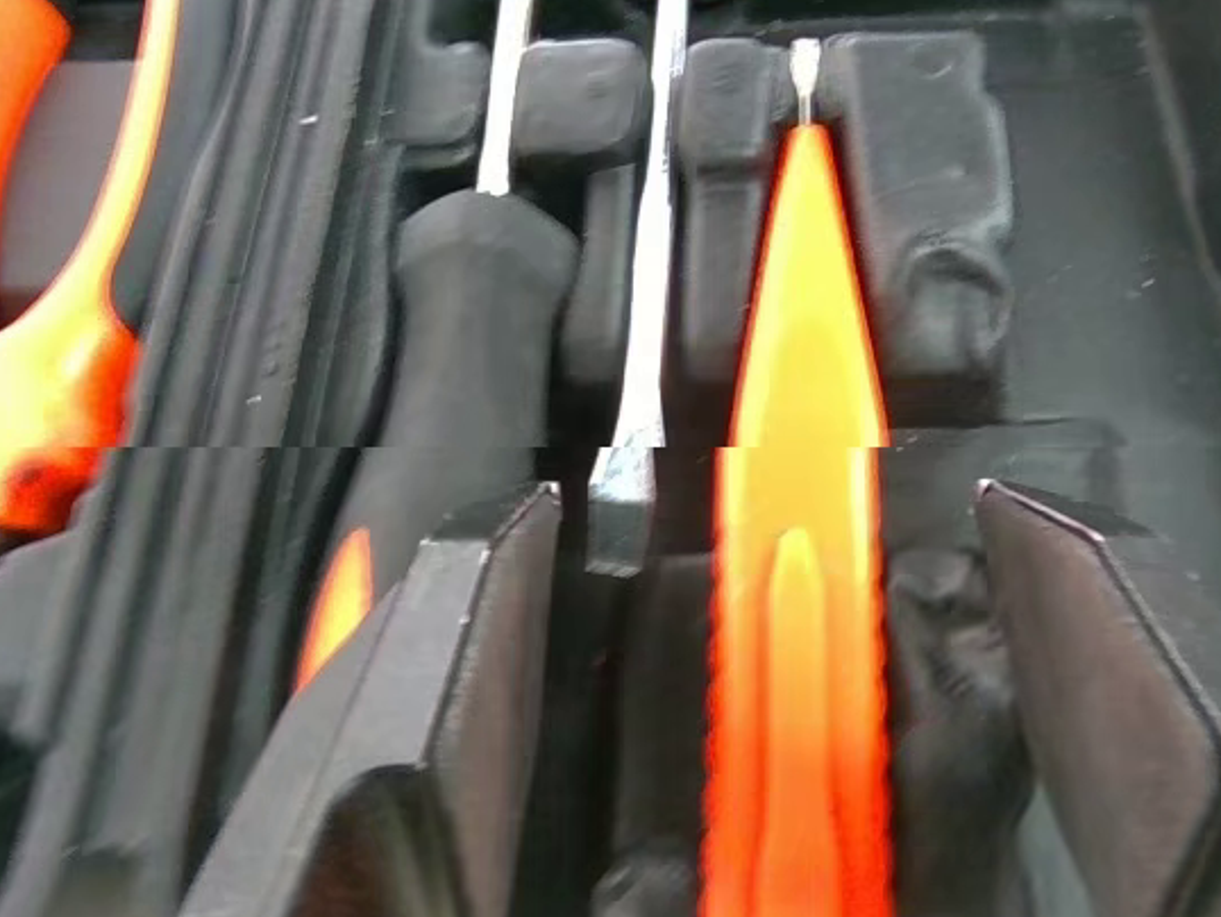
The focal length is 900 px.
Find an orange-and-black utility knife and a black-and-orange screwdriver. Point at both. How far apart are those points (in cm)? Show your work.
Orange-and-black utility knife: pixel (48, 384), depth ≈ 11.0 cm
Black-and-orange screwdriver: pixel (486, 262), depth ≈ 11.2 cm
Offset across the image ≈ 5.6 cm
Depth offset = 11.2 - 11.0 = 0.2 cm
Straight-line distance = sqrt(offset across the image^2 + depth offset^2) = sqrt(5.6^2 + 0.2^2) = 5.6 cm
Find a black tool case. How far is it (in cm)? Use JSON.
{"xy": [1138, 205], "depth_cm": 12.7}
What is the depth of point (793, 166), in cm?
11.7
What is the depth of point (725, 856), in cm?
8.8
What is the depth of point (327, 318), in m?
0.112
